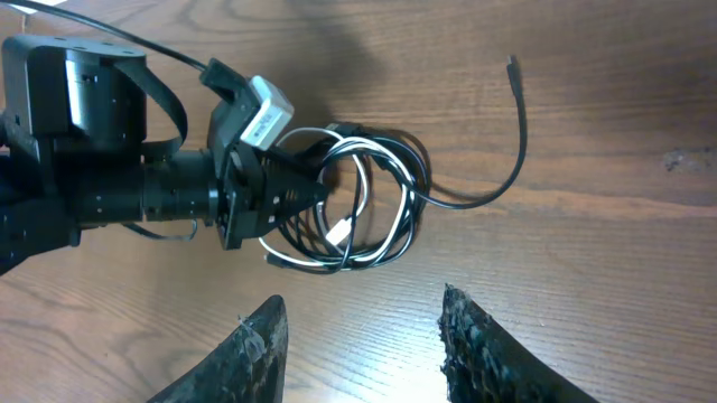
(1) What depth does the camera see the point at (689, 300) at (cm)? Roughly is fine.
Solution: 23 cm
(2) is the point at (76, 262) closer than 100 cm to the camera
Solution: yes
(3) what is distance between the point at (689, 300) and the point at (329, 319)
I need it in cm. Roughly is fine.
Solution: 27 cm
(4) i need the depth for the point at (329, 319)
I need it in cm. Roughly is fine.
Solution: 35 cm
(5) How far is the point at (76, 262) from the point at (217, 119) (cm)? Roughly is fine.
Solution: 46 cm
